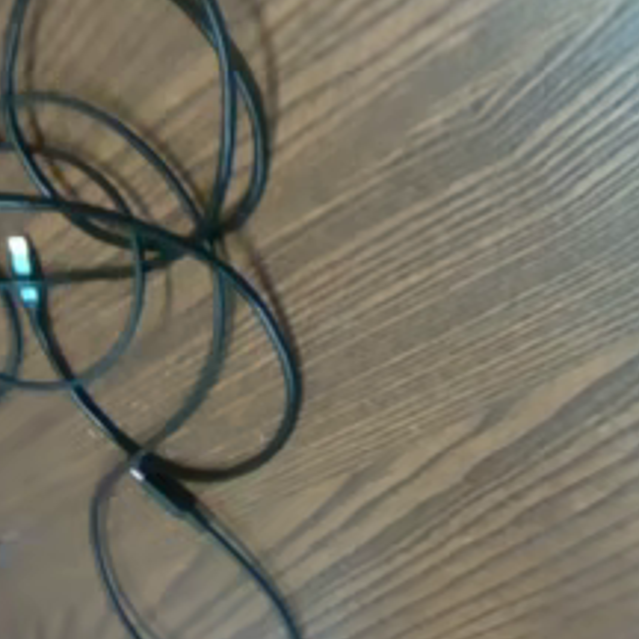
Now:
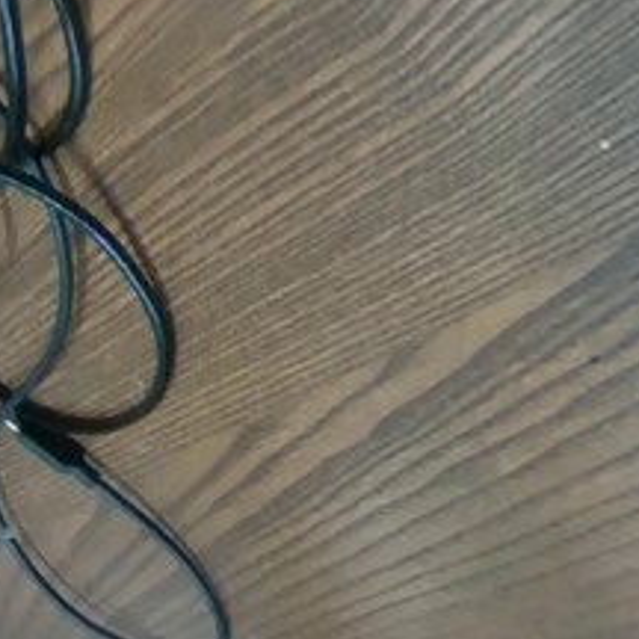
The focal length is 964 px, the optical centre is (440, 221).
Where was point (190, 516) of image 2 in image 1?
[287, 559]
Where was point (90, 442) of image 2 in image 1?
[203, 491]
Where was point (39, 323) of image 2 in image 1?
[176, 383]
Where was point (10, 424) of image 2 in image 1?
[134, 473]
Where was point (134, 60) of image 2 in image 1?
[306, 167]
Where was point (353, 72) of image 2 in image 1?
[485, 182]
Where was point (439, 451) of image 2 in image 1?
[522, 492]
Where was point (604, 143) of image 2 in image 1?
out of view
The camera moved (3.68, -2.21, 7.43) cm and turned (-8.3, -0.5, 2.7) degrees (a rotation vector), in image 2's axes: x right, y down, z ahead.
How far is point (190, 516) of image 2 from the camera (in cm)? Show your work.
Match in image 1: (287, 559)
Lens distortion: small
Corrected for the turn = (287, 559) rotated by (8.3, 0.5, -2.7) degrees = (314, 415)
Disparity in x = 314 - 190 = 124 px
Pixels from centre = 314 - 440 = -126 px
Depth = (focal length × move right - pixels from centre × move ahead) / disparity = (964 × 3.68 - (-126) × 7.43) / 124 = (3547.52 - (-936.18)) / 124 = 4483.7 / 124 = 36.2 cm
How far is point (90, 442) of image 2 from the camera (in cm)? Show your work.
Match in image 1: (203, 491)
Lens distortion: small
Corrected for the turn = (203, 491) rotated by (8.3, 0.5, -2.7) degrees = (228, 355)
Disparity in x = 228 - 90 = 138 px
Pixels from centre = 228 - 440 = -212 px
Depth = (focal length × move right - pixels from centre × move ahead) / disparity = (964 × 3.68 - (-212) × 7.43) / 138 = (3547.52 - (-1575.16)) / 138 = 5122.68 / 138 = 37.1 cm
